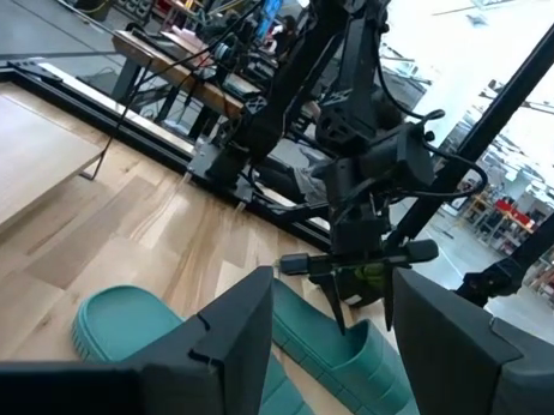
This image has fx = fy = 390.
<question>What's the camera depth reading for the slide at (x=353, y=361)? [millimetres] Tell me briefly.</question>
<answer>431 millimetres.</answer>
<question>Which way, up or down in the wrist camera picture, should the jaws move so they point straight at the slide at (x=353, y=361)? Tell me briefly.</question>
<answer>It has to go down to point at the slide at (x=353, y=361).</answer>
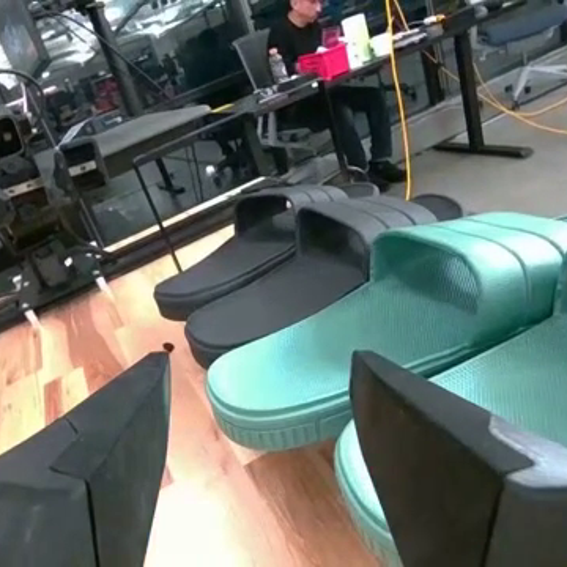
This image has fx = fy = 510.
<question>What's the camera depth reading for the black slide at (x=344, y=270)? [millimetres] Tell me briefly.</question>
<answer>364 millimetres.</answer>
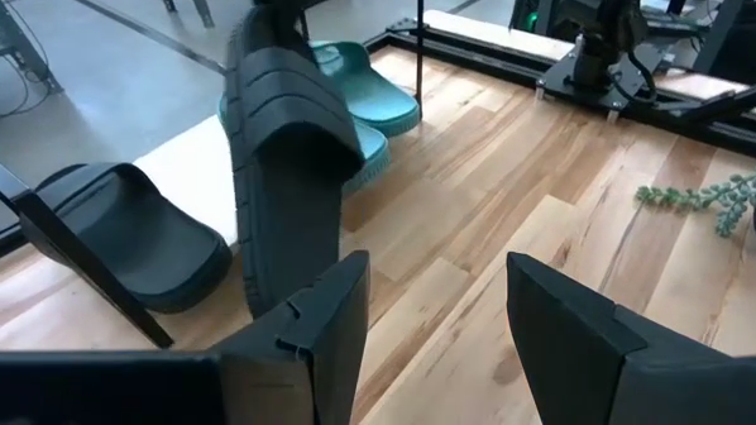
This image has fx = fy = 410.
<question>What's the camera depth reading for the strap at (x=60, y=191)? [millimetres] Tell me briefly.</question>
<answer>344 millimetres.</answer>
